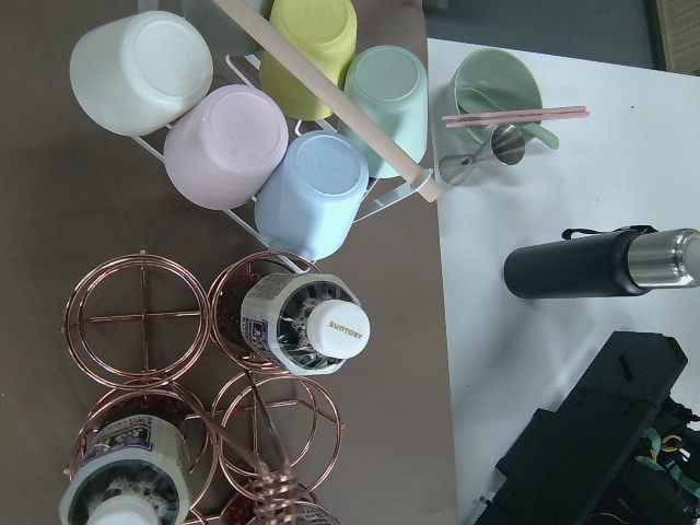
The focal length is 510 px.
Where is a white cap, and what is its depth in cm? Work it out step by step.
Location: (317, 324)
Edge pixels: (306, 324), (368, 334)
Size in the image = √((368 - 306)² + (334 - 324)²) = 63 px
Physical size ≈ 3.4 cm
Depth = focal length × physical size / size in the image = 510 × 3.4 / 63 = 27.5 cm
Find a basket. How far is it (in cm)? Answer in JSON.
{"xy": [136, 317], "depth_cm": 42.8}
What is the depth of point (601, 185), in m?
0.759
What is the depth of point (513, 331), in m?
0.683
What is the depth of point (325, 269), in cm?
49.3
